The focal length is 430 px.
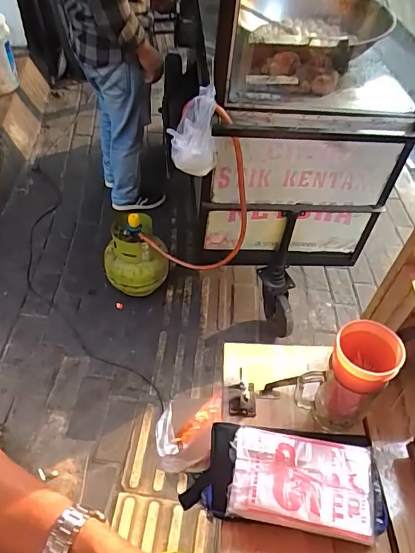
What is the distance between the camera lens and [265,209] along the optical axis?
4.348 ft

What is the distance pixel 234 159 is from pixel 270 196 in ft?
0.570

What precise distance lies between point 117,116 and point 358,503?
1525mm

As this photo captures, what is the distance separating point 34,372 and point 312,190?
1130 mm

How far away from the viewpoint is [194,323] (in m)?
1.667

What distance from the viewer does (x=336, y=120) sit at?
3.728 feet

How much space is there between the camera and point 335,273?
69.53 inches

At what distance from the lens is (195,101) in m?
1.079

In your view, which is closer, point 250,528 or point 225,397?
point 250,528

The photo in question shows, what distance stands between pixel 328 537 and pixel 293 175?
3.096 ft

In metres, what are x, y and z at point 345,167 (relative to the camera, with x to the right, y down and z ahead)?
(0.387, -0.306, 1.213)

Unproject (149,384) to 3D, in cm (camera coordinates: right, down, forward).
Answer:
(-19.6, 36.9, 147.2)

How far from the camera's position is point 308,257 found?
4.830ft

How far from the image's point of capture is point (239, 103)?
43.70 inches

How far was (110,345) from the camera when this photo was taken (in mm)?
1576

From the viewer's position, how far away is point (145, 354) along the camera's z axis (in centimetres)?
153.1

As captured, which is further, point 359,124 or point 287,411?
point 359,124

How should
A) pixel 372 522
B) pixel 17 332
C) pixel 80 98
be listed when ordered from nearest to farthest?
1. pixel 372 522
2. pixel 17 332
3. pixel 80 98

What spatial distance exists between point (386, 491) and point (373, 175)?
0.930 meters

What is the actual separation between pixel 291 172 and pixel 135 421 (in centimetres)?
91.9

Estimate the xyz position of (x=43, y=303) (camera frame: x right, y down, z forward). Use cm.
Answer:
(-63.5, 10.3, 167.1)

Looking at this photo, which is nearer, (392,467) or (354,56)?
(392,467)

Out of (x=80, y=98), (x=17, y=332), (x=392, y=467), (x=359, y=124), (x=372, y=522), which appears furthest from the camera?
(x=80, y=98)
